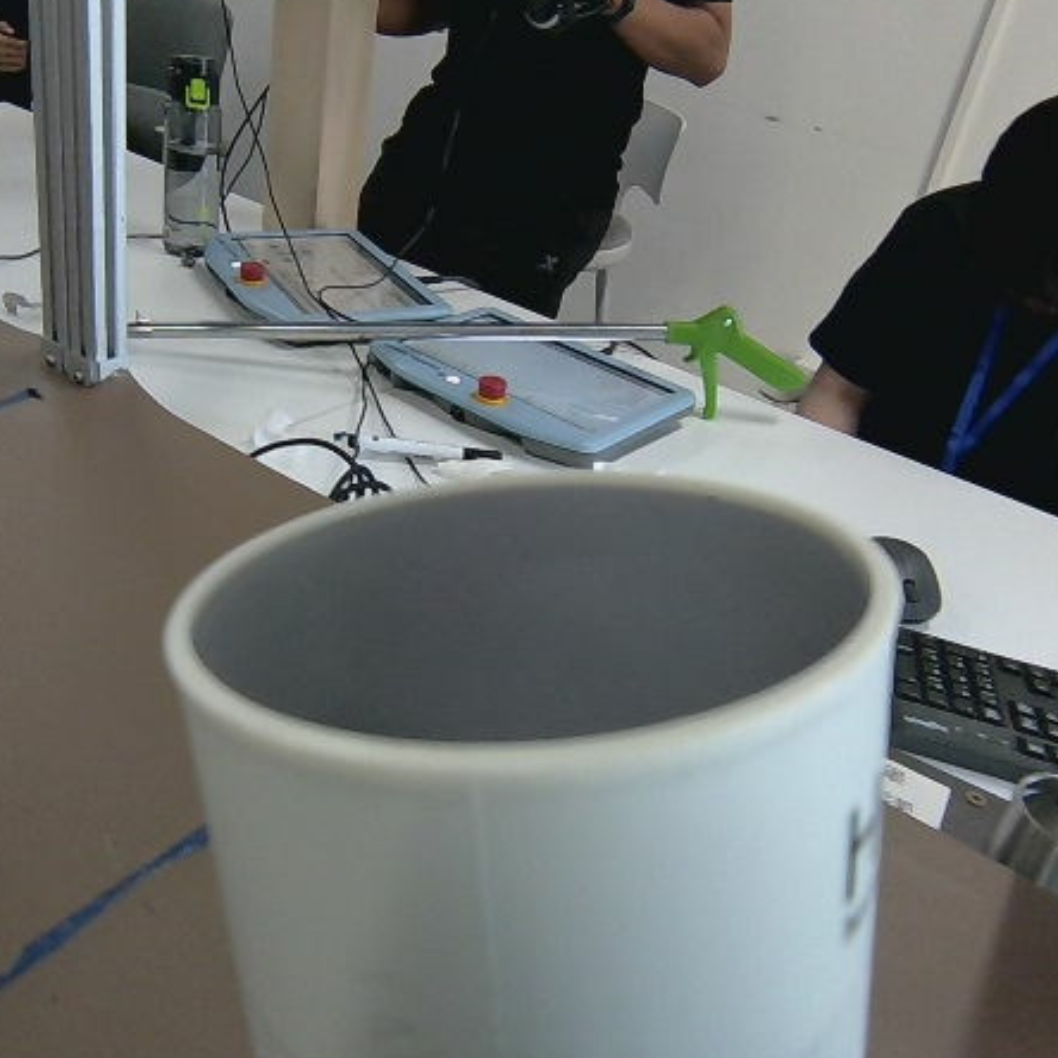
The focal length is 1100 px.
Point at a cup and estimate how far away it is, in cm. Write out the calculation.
Position in the image: (642, 928)
Edges: (203, 791), (878, 791)
Apparent span = 878 − 203 = 675 px
Actual span ≈ 6.9 cm
Distance = focal length × actual span ÷ apparent span = 1100 × 6.9 ÷ 675 = 11.2 cm
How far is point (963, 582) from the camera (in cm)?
97.4
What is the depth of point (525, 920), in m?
0.102
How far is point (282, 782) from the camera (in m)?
0.103
